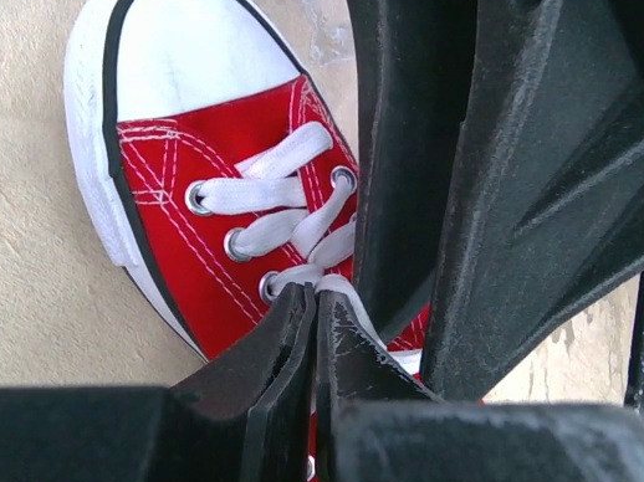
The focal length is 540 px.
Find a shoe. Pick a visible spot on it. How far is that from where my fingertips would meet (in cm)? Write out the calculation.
Where the fingertips would meet: at (318, 295), depth ≈ 14.8 cm
Shoe: at (215, 163), depth ≈ 14.8 cm
Ahead = object depth - fingertip depth = 14.8 - 14.8 = 0.0 cm
Right of the fingertips ≈ -2.9 cm
Down from the fingertips ≈ -3.7 cm
Distance = sqrt(ahead^2 + right^2 + down^2) = sqrt(0.0^2 + (-2.9)^2 + (-3.7)^2) = 4.7 cm
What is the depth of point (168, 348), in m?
0.170
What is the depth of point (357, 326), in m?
0.106
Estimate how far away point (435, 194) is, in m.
0.133
